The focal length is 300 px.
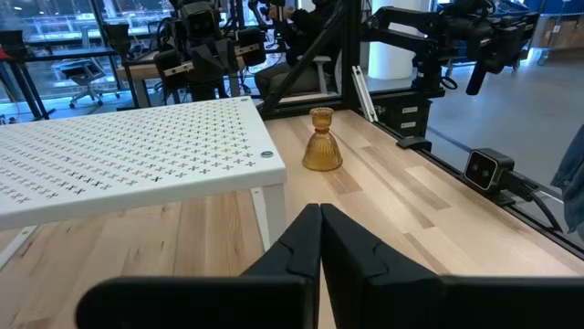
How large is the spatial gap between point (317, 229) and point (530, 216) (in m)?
0.397

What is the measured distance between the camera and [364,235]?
3.07 inches

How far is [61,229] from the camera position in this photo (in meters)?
0.398

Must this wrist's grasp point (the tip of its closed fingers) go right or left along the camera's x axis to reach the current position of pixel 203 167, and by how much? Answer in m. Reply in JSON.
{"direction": "left", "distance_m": 0.077}

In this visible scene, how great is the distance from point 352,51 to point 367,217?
509 mm

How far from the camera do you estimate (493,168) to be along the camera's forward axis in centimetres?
39.2

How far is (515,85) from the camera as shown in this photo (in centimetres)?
462.4

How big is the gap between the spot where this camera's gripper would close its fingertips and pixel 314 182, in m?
0.371

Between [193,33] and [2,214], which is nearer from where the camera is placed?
[2,214]

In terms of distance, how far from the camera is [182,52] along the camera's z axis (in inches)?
19.39

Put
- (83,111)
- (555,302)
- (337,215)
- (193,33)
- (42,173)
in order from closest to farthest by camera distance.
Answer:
1. (555,302)
2. (337,215)
3. (42,173)
4. (193,33)
5. (83,111)

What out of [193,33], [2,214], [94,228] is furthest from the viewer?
[193,33]

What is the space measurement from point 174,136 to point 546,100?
5263 millimetres

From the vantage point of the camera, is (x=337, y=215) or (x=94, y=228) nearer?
(x=337, y=215)

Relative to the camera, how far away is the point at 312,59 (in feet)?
2.509

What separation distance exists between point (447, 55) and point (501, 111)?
12.640 ft

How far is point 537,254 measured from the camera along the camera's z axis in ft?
1.022

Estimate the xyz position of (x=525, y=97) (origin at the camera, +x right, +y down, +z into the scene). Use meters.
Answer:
(3.308, -1.008, 4.180)

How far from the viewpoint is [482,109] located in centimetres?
393.4

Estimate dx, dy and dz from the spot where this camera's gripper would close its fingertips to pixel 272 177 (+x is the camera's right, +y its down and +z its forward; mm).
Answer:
(-26, -12, 101)

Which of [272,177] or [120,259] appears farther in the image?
[120,259]

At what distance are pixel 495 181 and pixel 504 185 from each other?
1.0cm

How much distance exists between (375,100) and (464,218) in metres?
0.553

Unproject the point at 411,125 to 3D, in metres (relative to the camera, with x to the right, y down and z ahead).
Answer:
(0.365, -0.130, 0.911)

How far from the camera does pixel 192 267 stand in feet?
1.059

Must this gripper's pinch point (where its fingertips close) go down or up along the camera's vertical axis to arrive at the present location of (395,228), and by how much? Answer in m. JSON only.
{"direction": "down", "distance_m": 0.056}

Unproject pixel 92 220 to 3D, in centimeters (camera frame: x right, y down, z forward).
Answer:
(-28.5, 7.5, 41.4)
